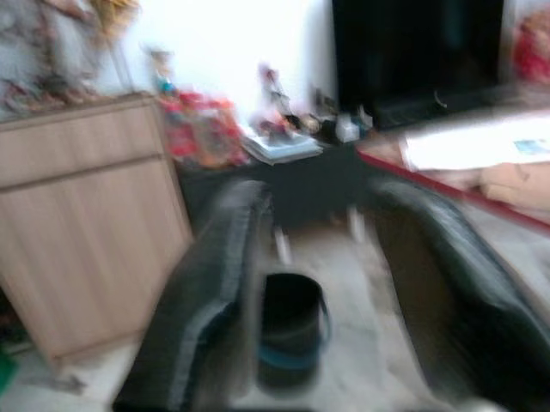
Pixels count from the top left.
Q: Is the spot at (92,271) or the black bucket at (290,331) the nearer one?
A: the black bucket at (290,331)
Q: Which of the two, the spot at (502,184) or the spot at (67,181), is further from the camera?
A: the spot at (67,181)
Q: Quick one: depth of the spot at (62,218)? [cm]
A: about 101.5 cm
Q: From where this photo was taken, how far away is the spot at (451,156)? [cm]
A: about 57.0 cm
Q: How far into the scene is the spot at (157,159), counting from the camera? [cm]
A: about 104.1 cm
Q: What's the distance between the spot at (502,184) and the black bucket at (290,331)? [cm]
A: about 60.6 cm
